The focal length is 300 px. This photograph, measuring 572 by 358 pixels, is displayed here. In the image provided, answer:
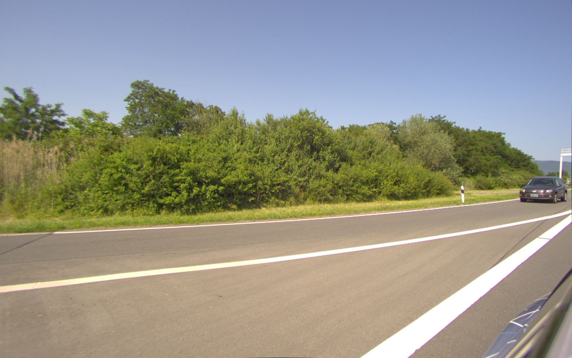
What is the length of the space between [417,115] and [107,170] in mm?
51972

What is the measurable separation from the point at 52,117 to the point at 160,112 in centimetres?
1586

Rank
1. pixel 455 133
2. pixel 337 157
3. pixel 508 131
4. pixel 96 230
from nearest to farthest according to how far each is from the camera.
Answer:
pixel 96 230 < pixel 337 157 < pixel 455 133 < pixel 508 131

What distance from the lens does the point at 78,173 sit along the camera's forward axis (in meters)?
13.9

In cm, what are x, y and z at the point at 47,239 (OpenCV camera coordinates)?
(-579, 152, 730)

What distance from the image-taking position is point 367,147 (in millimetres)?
26873

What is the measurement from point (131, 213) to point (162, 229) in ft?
15.9

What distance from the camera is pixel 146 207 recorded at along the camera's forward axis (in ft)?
43.8

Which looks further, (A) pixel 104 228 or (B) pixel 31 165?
(B) pixel 31 165

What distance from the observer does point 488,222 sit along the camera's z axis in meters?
10.0

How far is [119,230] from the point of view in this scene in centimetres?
890

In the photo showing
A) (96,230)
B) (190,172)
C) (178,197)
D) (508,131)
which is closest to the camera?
(96,230)

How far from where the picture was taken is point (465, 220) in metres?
10.7

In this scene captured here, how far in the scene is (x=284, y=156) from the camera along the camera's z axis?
62.2 feet

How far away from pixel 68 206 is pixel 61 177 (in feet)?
4.95

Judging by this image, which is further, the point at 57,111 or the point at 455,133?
the point at 455,133

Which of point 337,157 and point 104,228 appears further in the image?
point 337,157

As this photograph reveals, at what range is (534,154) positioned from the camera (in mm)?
67722

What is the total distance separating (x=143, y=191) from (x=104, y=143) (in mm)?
8011

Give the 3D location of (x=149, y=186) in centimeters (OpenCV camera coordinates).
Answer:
(-593, 48, 1321)

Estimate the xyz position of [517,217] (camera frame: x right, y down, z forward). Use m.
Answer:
(8.97, 1.54, 11.27)

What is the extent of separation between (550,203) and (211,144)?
69.7 feet

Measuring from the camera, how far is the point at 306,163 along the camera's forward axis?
66.3 ft
